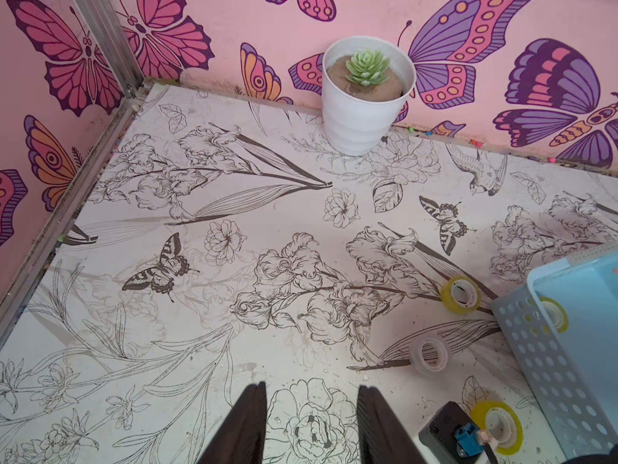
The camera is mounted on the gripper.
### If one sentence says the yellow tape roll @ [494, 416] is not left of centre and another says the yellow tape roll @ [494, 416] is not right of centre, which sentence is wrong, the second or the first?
The second

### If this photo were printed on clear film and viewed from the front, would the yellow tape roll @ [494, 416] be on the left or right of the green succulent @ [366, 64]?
Right

